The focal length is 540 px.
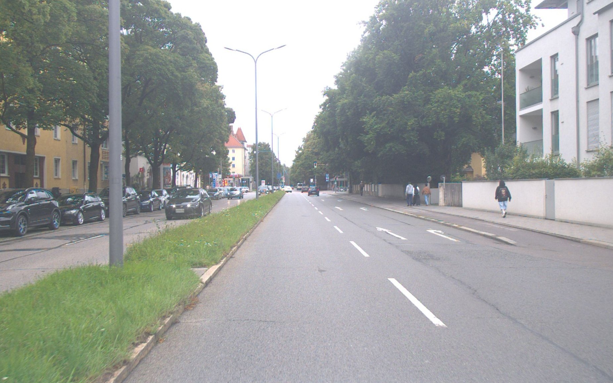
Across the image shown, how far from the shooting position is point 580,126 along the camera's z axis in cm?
2623

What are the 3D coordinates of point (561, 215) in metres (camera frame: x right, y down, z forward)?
(10.14, 0.93, 21.39)

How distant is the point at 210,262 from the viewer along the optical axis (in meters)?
9.67

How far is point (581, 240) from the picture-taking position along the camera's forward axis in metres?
15.7

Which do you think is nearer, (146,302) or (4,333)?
(4,333)

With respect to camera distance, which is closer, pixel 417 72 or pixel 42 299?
pixel 42 299

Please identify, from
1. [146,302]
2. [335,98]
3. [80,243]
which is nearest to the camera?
[146,302]

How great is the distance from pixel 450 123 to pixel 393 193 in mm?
15531

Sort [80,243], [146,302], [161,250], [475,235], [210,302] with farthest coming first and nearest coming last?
[475,235] → [80,243] → [161,250] → [210,302] → [146,302]

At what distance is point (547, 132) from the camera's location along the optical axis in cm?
2960

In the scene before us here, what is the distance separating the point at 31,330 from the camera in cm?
420

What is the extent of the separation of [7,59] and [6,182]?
68.3ft

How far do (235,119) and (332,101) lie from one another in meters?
25.9

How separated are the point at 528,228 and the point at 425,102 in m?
24.4

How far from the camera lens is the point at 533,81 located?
33.2 meters

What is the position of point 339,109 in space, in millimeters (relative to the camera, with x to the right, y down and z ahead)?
(2809, -6709, 45853)

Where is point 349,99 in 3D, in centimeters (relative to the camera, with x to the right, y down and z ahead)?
(357, -725, 4461)

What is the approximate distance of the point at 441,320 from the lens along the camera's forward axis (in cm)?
625

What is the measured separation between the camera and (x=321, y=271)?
32.2 ft

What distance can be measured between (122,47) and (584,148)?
2461cm

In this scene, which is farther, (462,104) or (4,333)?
(462,104)

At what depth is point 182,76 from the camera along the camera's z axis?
3180 centimetres

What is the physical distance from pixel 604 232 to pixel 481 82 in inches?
1298
